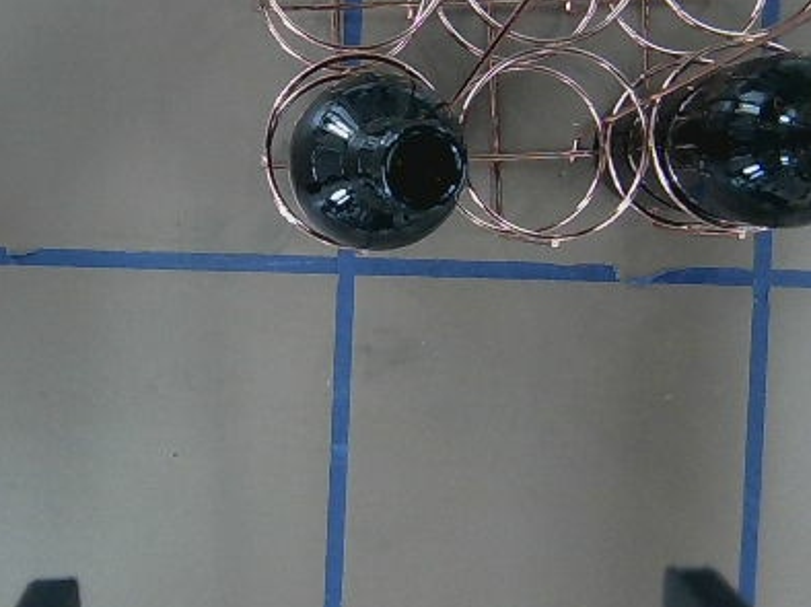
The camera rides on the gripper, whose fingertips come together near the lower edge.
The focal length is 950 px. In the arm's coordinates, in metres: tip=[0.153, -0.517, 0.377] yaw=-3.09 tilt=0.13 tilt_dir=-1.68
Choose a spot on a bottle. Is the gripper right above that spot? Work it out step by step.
Bottle: at (379, 161)
Spot straight below the gripper: (306, 368)
Offset right in the image ~ 0.016 m
Offset up in the image ~ 0.086 m
Image right, in the arm's axes = (cos(yaw), sin(yaw)) = (cos(-3.09), sin(-3.09)) = (-0.999, -0.052)
Image up, in the arm's axes = (-sin(yaw), cos(yaw)) = (0.052, -0.999)
Move = offset right * image right + offset up * image up = 0.016 * (-0.999, -0.052) + 0.086 * (0.052, -0.999) = (-0.012, -0.087) m
Goal = tip + move = (0.153, -0.517) + (-0.012, -0.087) = (0.141, -0.604) m
Length of the move = sqrt((-0.012)**2 + (-0.087)**2) = 0.088 m
Lined up (within 0.02 m)? 0.088 >= 0.02, so no
